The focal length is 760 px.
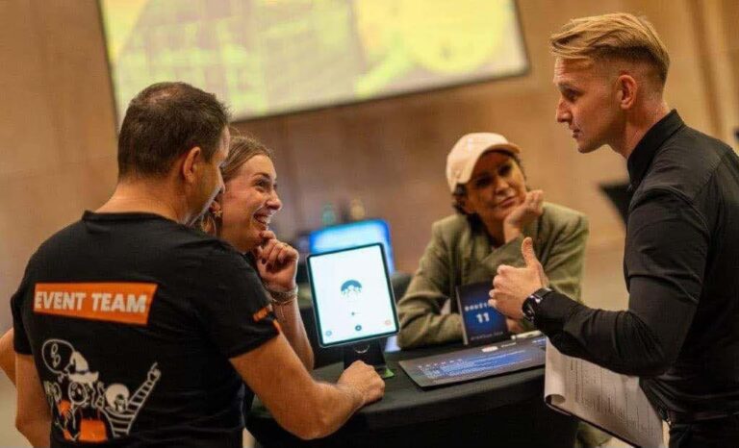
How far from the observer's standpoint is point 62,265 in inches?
52.1

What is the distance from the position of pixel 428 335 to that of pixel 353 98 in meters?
4.33

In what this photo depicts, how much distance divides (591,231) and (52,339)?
594cm

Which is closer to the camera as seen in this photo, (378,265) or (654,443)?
(654,443)

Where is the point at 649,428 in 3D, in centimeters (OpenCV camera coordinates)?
(55, 40, 150)

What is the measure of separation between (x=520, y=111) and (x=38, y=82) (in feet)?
13.1

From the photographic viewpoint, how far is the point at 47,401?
1.46 metres

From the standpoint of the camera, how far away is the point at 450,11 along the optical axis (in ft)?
20.2

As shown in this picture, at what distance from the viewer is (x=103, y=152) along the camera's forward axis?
638cm

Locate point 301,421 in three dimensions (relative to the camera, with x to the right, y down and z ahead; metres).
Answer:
(-0.12, 0.34, 1.33)

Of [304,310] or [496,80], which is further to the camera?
[496,80]

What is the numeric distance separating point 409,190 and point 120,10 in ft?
8.99

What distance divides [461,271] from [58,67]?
5026 millimetres

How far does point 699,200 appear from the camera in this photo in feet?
4.16

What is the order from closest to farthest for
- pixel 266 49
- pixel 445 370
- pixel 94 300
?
pixel 94 300 < pixel 445 370 < pixel 266 49

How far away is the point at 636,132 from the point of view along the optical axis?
144cm

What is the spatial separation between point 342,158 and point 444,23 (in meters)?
1.39

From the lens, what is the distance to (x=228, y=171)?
1841 mm

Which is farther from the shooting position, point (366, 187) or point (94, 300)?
point (366, 187)

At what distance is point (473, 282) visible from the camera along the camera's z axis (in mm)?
2246

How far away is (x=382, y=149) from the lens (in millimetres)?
6535

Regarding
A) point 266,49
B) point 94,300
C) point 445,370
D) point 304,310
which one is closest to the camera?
point 94,300

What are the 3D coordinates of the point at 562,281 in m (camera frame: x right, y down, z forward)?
(0.54, 0.16, 2.15)
